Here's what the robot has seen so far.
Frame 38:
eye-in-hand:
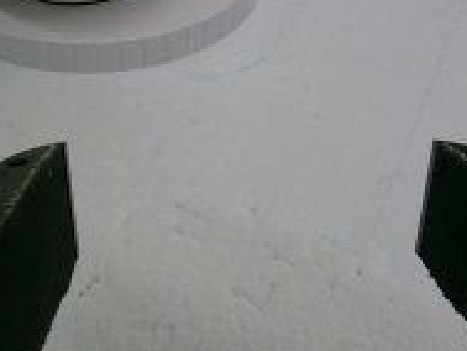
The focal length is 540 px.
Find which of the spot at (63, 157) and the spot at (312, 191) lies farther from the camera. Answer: spot at (312, 191)
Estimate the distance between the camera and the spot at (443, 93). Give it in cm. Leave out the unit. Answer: 24.1
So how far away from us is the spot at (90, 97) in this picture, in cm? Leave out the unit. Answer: 22.1
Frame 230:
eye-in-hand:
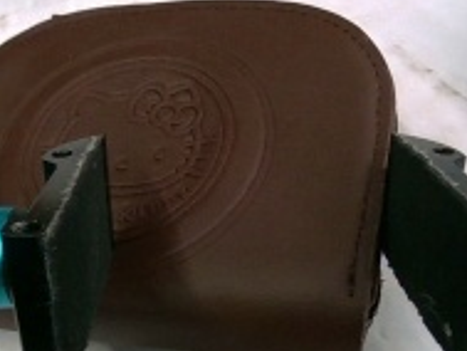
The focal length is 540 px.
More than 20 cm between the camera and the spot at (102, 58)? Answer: no
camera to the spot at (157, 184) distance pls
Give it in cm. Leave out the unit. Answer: 10.0
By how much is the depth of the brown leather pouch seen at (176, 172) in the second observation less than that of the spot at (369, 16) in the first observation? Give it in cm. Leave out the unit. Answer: 17.7
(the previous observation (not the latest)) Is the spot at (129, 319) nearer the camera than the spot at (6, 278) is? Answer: no
